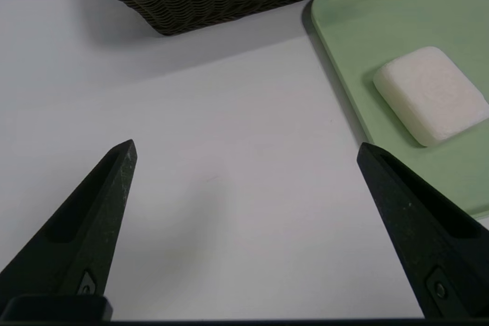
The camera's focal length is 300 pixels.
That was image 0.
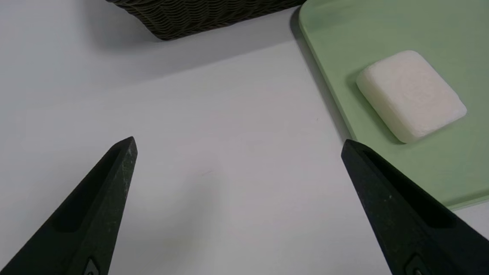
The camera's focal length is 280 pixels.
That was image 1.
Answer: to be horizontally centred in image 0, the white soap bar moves left.
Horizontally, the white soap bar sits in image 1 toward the right.
